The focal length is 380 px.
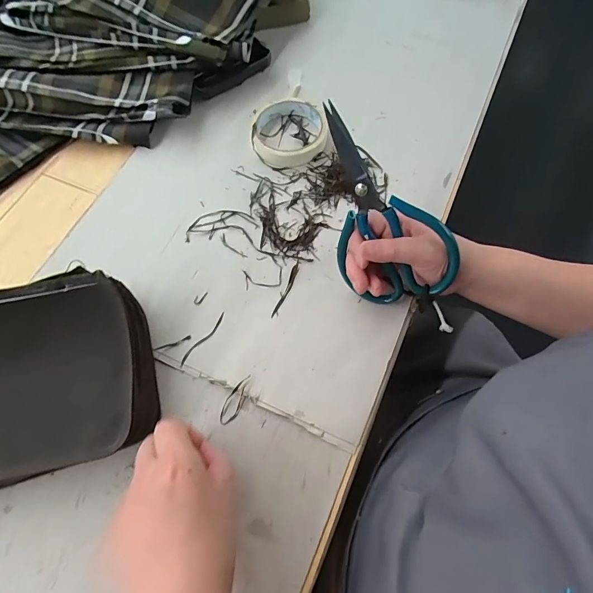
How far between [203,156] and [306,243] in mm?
169

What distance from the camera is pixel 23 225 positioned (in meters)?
0.421

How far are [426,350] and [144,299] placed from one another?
34.7cm

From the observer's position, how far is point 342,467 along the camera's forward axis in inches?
12.60

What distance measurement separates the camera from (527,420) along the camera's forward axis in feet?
0.733

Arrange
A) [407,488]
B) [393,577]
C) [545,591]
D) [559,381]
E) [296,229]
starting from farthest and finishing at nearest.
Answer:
[296,229], [407,488], [393,577], [559,381], [545,591]

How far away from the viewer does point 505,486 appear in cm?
21.0

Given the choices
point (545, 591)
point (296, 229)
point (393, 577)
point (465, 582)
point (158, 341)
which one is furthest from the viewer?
point (296, 229)

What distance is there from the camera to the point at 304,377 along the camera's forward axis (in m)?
0.351

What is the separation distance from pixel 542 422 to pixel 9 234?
1.704ft

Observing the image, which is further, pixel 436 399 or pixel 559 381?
pixel 436 399

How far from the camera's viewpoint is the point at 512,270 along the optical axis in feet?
1.148

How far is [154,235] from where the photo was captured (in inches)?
16.28

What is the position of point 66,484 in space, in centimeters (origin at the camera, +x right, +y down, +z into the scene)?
(-19.2, 15.7, 31.6)

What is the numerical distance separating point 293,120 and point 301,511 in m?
0.425

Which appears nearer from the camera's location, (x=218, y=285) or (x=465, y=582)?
(x=465, y=582)

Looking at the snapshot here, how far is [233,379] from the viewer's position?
13.80 inches

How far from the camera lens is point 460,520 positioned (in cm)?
21.5

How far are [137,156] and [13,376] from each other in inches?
10.76

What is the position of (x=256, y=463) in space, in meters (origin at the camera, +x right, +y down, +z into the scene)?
(-0.034, 0.142, 0.323)

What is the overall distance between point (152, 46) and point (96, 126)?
0.120 metres

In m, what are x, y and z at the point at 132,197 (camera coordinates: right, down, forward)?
(-0.187, -0.113, 0.433)

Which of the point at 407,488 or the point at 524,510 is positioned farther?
the point at 407,488
